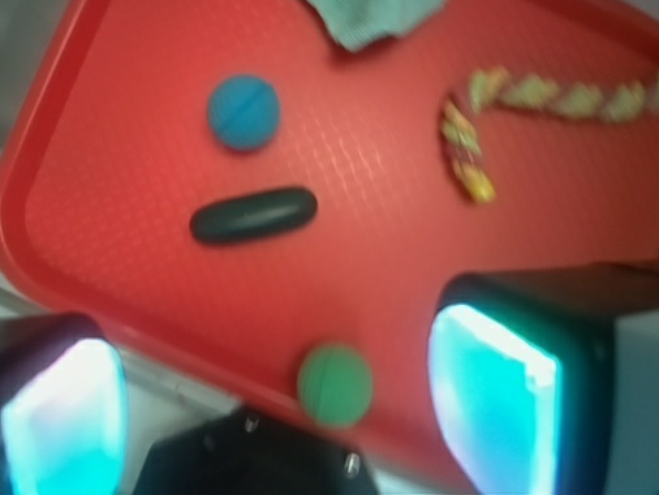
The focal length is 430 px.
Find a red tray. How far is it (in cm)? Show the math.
Location: (112, 159)
Endpoints: (57, 35), (576, 262)
Size in pixels = sqrt((576 - 57)^2 + (262 - 35)^2) = 566 px
True size ≈ 34.2 cm
Distance = focal length * true size / size in pixels = 430 * 34.2 / 566 = 26.0 cm
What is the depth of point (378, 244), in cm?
25.2
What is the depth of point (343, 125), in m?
0.257
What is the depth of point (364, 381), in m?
0.223
